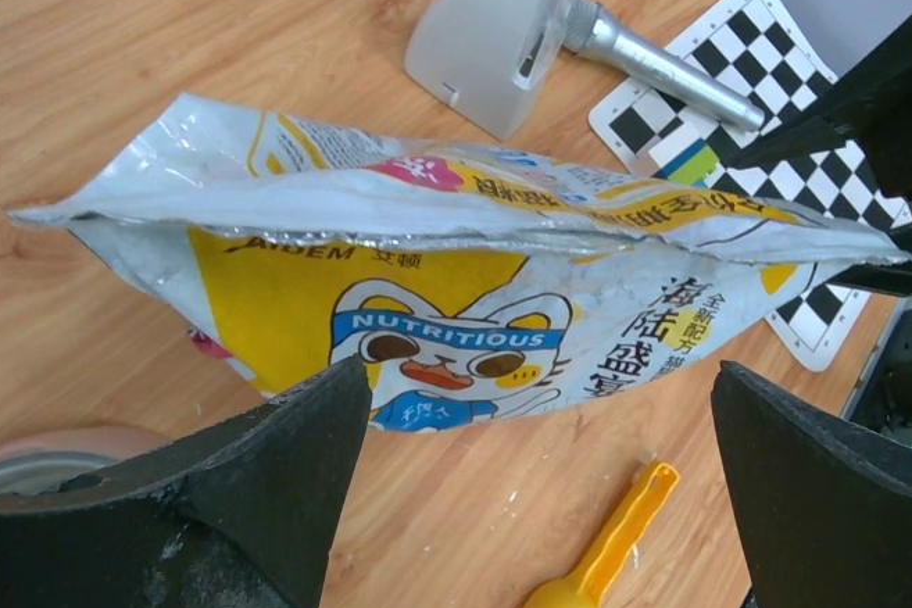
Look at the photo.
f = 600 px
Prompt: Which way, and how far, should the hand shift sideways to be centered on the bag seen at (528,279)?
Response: Probably 4 mm to the left.

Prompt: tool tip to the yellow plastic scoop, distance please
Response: 320 mm, roughly.

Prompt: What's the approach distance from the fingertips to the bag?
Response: Around 47 mm to go.

